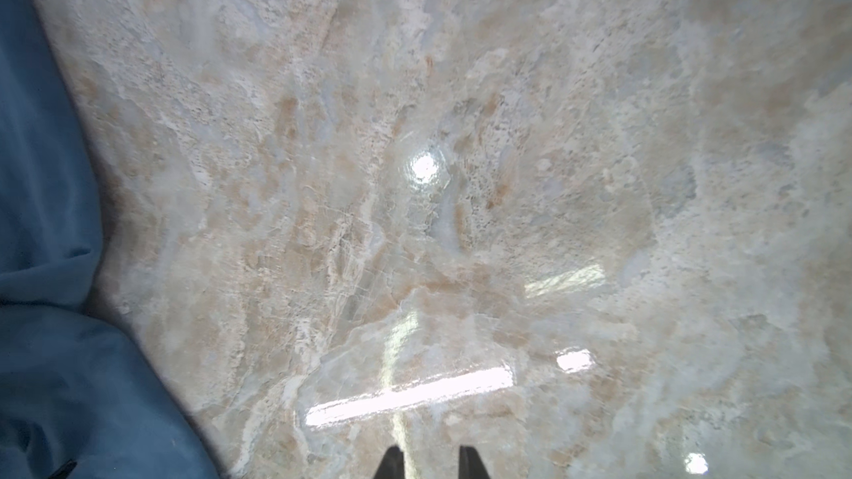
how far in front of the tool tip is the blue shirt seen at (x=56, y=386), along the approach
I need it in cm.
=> roughly 7.2cm
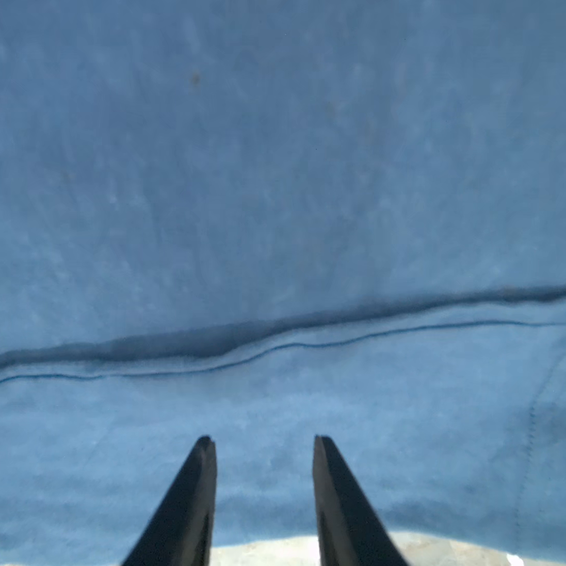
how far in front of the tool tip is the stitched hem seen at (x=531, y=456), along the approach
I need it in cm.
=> roughly 2.7cm
